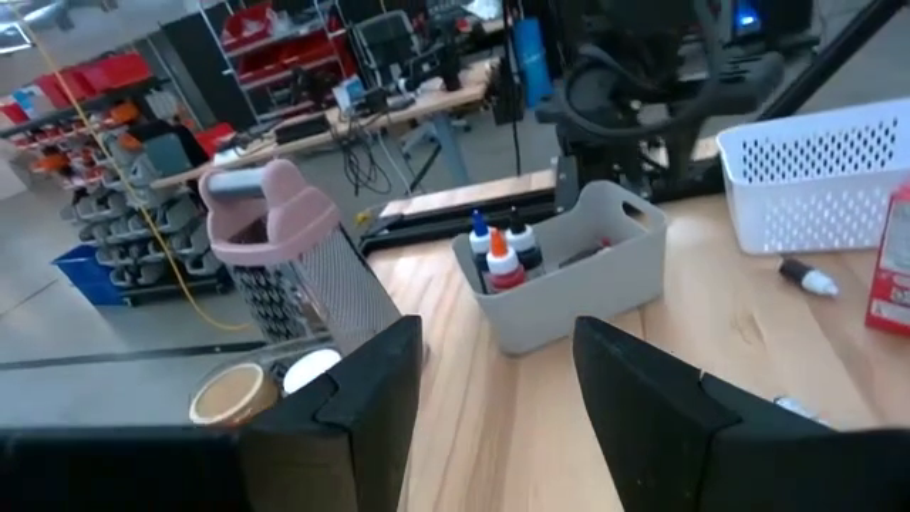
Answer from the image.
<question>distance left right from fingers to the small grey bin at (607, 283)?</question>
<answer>Estimate: 0.125 m right.</answer>
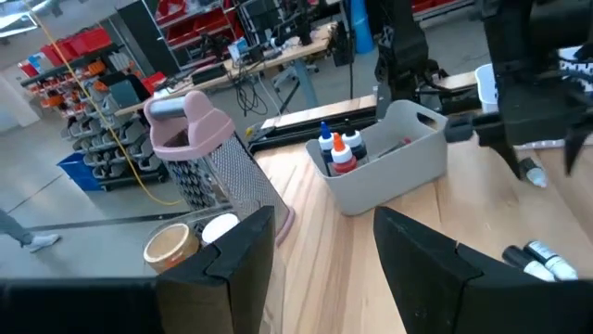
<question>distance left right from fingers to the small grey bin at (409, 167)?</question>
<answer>Estimate: 0.139 m right.</answer>
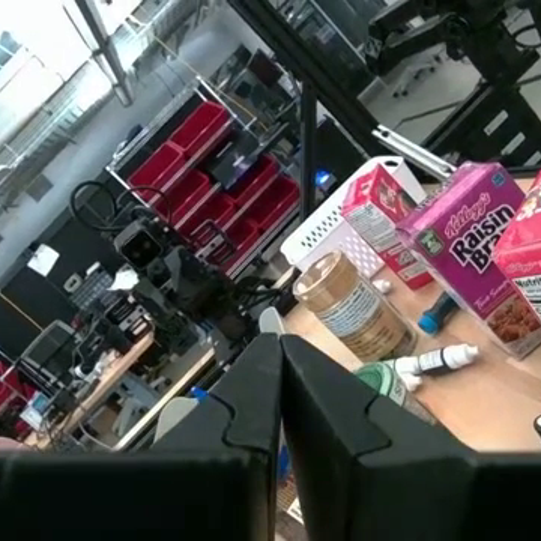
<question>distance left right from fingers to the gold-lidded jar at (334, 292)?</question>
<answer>Estimate: 0.073 m right.</answer>
